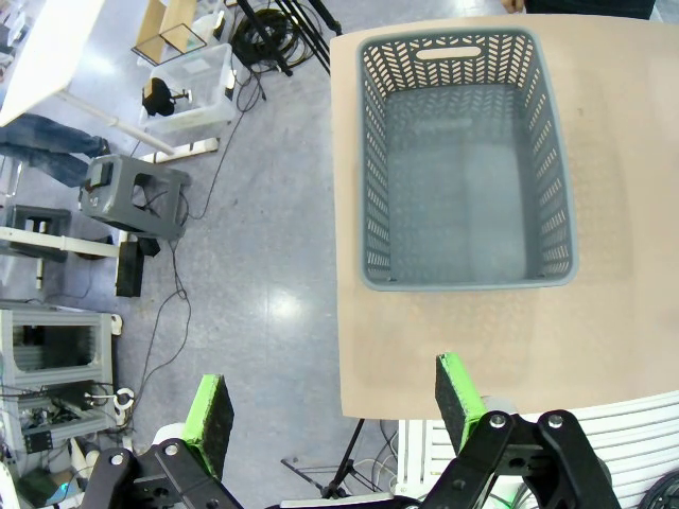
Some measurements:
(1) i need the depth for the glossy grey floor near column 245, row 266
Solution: ~158.4 centimeters
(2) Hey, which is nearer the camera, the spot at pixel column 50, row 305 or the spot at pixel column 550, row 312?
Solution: the spot at pixel column 550, row 312
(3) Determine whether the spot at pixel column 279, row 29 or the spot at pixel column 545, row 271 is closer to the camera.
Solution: the spot at pixel column 545, row 271
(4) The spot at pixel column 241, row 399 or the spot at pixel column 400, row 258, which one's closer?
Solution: the spot at pixel column 400, row 258
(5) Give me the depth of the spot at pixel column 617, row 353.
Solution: ~40.3 centimeters
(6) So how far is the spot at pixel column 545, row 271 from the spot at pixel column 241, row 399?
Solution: ~141.8 centimeters
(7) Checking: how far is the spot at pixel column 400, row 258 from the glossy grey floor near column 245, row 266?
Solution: ~118.1 centimeters
